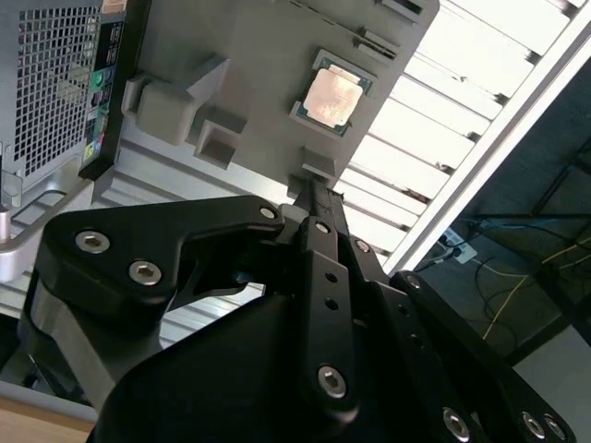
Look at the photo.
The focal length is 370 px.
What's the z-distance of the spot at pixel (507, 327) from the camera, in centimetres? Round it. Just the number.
159

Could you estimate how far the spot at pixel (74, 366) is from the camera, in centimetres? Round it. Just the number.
7

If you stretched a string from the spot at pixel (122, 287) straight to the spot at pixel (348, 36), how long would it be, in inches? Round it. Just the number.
12

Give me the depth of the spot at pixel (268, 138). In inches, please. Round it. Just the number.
14

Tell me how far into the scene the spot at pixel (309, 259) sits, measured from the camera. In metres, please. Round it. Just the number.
0.10

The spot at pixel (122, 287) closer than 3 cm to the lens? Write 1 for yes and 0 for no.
0

